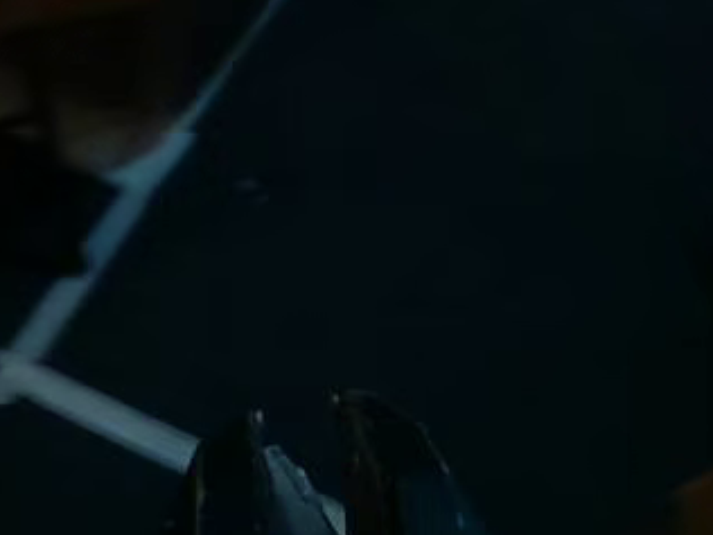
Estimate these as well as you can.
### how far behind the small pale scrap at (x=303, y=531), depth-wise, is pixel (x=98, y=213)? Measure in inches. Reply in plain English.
It's 35.1 inches farther away.

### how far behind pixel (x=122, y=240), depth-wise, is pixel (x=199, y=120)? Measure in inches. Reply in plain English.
It's 5.8 inches farther away.

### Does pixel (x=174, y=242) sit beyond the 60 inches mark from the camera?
no

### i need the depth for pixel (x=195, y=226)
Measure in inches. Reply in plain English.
39.4 inches.

